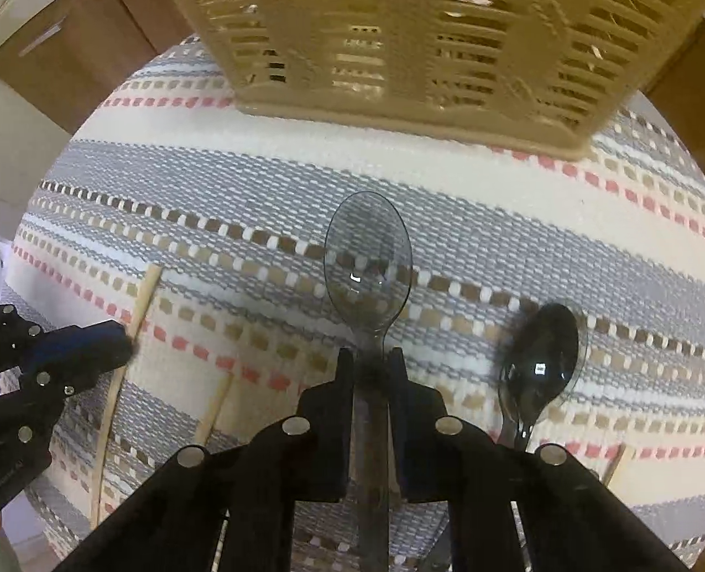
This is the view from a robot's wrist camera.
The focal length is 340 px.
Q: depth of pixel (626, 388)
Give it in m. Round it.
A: The camera is 0.11 m from pixel (626, 388).
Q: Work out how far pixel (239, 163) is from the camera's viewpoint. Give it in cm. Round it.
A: Pixel (239, 163) sits about 15 cm away.
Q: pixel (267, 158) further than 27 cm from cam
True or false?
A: False.
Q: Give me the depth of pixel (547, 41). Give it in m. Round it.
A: 0.07 m.
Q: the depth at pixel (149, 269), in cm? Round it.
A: The camera is 15 cm from pixel (149, 269).
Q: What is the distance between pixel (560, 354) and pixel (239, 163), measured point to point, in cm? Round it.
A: About 16 cm.
